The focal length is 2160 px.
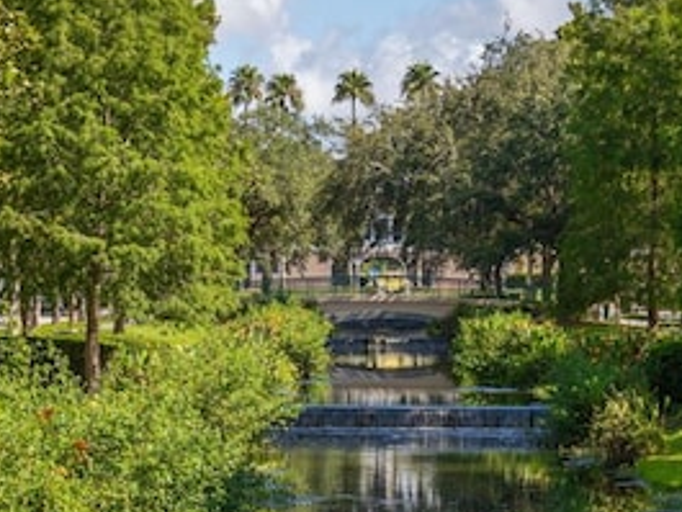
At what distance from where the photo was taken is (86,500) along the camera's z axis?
18.0 meters

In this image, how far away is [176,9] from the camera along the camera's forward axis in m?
50.4

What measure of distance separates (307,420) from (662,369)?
8.75 meters

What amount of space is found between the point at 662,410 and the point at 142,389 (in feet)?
66.1

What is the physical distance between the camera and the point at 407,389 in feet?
212

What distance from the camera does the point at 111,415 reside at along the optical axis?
21.9 metres

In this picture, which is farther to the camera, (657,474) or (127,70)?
(127,70)

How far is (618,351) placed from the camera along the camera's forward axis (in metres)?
50.7

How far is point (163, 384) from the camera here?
30.1 meters

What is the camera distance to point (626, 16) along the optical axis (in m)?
65.4

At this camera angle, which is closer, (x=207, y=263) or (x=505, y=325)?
(x=207, y=263)

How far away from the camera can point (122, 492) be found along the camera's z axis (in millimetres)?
19074

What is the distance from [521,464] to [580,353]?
761 centimetres

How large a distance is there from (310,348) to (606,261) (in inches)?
433

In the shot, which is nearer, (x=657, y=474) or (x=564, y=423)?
(x=657, y=474)

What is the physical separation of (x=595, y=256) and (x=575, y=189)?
4.69 m

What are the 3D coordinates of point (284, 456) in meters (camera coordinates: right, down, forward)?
(-1.19, 4.21, 45.11)

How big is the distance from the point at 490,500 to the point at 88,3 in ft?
51.9

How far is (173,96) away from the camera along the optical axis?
4786 centimetres

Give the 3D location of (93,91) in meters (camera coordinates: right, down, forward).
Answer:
(-5.27, -3.51, 46.31)

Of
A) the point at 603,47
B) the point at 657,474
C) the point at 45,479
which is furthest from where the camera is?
the point at 603,47

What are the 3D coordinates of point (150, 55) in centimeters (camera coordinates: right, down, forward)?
(-410, -432, 4675)

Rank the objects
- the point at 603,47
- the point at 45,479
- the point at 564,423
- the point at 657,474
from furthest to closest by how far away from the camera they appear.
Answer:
the point at 603,47 > the point at 564,423 > the point at 657,474 > the point at 45,479
